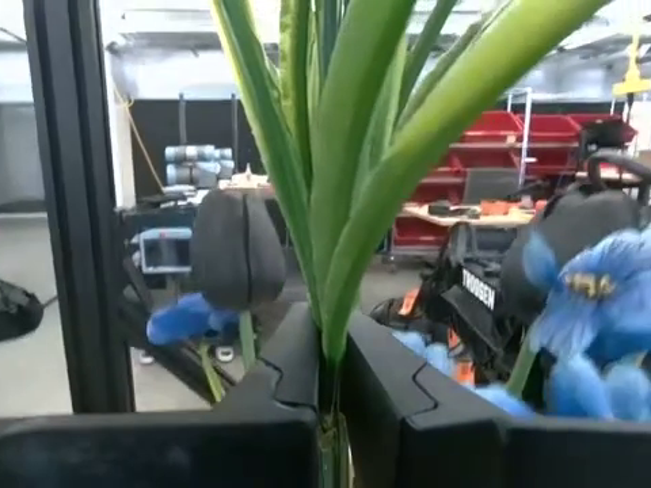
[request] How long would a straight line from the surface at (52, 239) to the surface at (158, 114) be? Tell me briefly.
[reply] Around 4.25 m.
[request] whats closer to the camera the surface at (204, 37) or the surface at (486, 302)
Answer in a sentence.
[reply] The surface at (486, 302) is closer to the camera.
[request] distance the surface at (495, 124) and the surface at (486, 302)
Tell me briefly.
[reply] Roughly 4.23 m.
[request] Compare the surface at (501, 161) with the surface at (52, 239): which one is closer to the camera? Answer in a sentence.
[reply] It looks like the surface at (52, 239) is nearer.
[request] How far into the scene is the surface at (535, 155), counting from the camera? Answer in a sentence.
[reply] Its depth is about 4.21 m.
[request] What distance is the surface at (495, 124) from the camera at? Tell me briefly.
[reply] Somewhere near 4.24 m.
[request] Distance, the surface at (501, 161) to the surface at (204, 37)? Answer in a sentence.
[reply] That's roughly 3.13 m.
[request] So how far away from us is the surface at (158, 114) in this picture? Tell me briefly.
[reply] Approximately 4.08 m.
